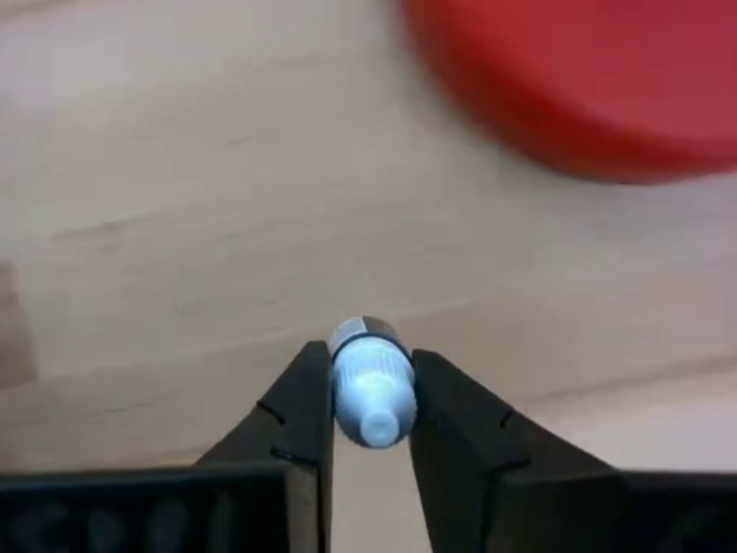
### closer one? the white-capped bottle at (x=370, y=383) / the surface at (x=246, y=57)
The white-capped bottle at (x=370, y=383) is in front.

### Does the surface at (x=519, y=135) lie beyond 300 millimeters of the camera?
no

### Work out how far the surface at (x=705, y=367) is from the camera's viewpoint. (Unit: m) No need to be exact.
Looks like 0.15 meters.

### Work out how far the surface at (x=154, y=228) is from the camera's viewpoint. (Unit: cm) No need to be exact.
The surface at (x=154, y=228) sits about 15 centimeters away.

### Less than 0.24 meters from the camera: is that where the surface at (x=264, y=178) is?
yes

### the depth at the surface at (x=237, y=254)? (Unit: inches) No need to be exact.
The depth is 6 inches.

